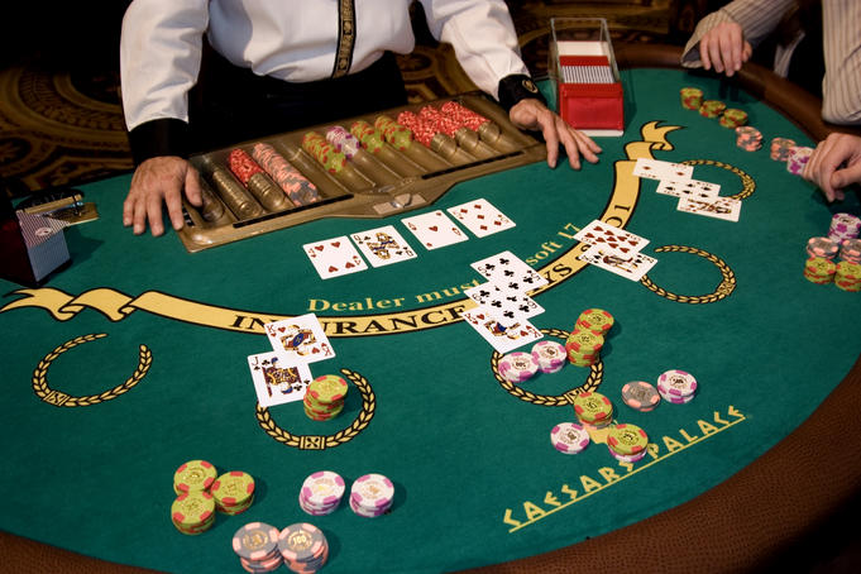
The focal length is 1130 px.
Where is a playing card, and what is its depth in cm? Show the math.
Pixel: (618, 262)
Edge pixels: (578, 256), (650, 268)
Size in the image = √((650 − 578)² + (268 − 256)²) = 73 px
Real size ≈ 8.8 cm
Depth = focal length × real size / size in the image = 1130 × 8.8 / 73 = 136.2 cm
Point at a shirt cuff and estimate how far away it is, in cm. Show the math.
Pixel: (158, 139)
Edge pixels: (129, 146), (187, 133)
Size in the image = √((187 − 129)² + (146 − 133)²) = 59 px
Real size ≈ 7.9 cm
Depth = focal length × real size / size in the image = 1130 × 7.9 / 59 = 151.3 cm
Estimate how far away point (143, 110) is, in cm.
151.0
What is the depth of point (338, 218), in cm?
142.8
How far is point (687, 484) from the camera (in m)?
1.09
